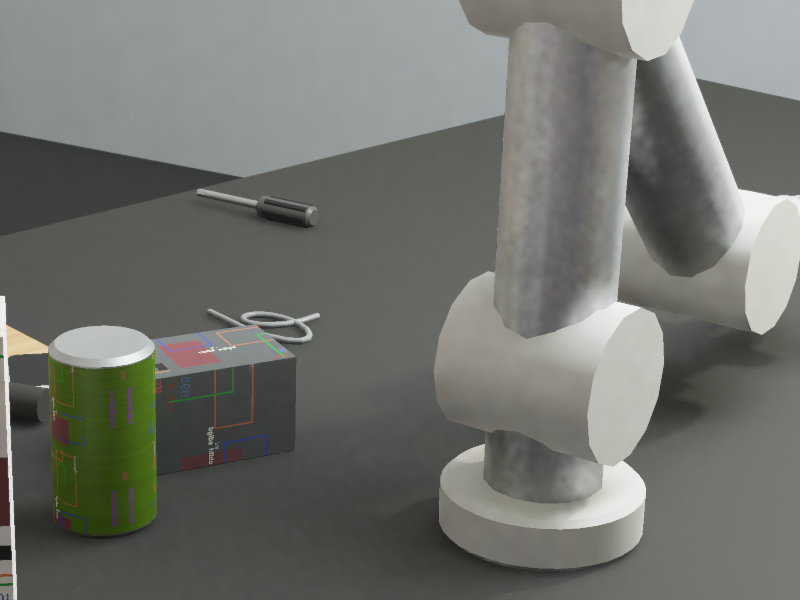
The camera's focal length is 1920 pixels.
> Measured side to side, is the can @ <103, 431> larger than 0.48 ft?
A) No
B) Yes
A
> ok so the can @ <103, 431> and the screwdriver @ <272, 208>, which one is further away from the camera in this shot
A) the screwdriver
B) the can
A
